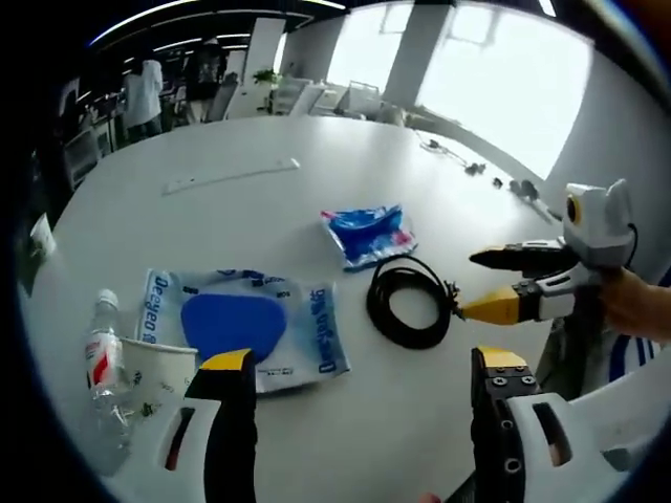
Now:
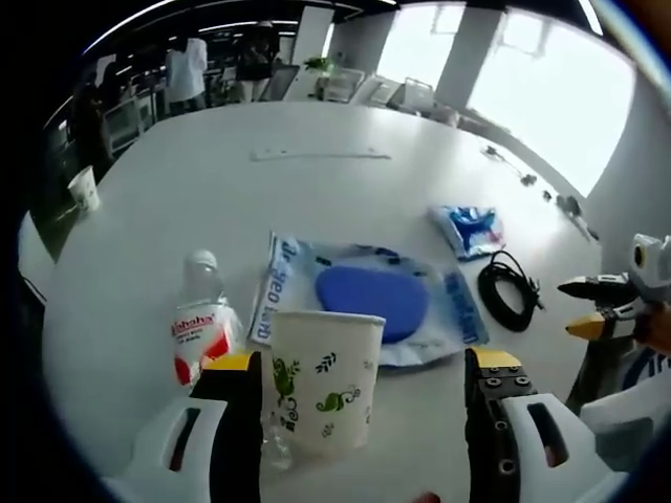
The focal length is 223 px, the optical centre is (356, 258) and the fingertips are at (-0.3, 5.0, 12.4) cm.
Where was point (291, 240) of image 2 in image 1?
[164, 274]
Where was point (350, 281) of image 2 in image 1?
[210, 308]
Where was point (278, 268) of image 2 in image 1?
[151, 301]
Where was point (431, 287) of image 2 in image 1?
[293, 308]
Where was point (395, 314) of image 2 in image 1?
[248, 340]
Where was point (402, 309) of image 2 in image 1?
[256, 334]
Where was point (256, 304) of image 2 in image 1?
[138, 332]
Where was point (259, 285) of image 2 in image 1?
[138, 316]
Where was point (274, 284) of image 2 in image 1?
[149, 314]
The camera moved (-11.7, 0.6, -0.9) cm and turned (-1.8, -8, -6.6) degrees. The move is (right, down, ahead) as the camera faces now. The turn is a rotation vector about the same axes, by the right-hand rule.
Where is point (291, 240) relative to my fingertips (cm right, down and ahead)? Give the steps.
Match in image 1: (164, 274)
Lens distortion: too large to triangulate
Estimated depth ≈ 20.7 cm
Right of the camera ≈ -6.2 cm
Down from the camera ≈ -1.7 cm
From the fingertips = (right, down, depth) − fingertips = (-6.2, -1.7, 20.7) − (-0.3, 5.0, 12.4) = (-5.9, -6.7, 8.3) cm
Between the fingers? no
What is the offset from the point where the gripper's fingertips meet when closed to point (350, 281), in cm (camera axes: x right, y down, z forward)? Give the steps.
Match in image 1: (210, 308)
Lens distortion: too large to triangulate
Estimated depth ≈ 20.9 cm
Right of the camera = (x − centre x) × depth / focal length = (350 − 356) × 20.9 / 223 = -0.6 cm
Down from the camera = (y − centre y) × depth / focal length = (281 − 258) × 20.9 / 223 = 2.2 cm
From the fingertips = (right, down, depth) − fingertips = (-0.6, 2.2, 20.9) − (-0.3, 5.0, 12.4) = (-0.3, -2.8, 8.5) cm
Between the fingers? no
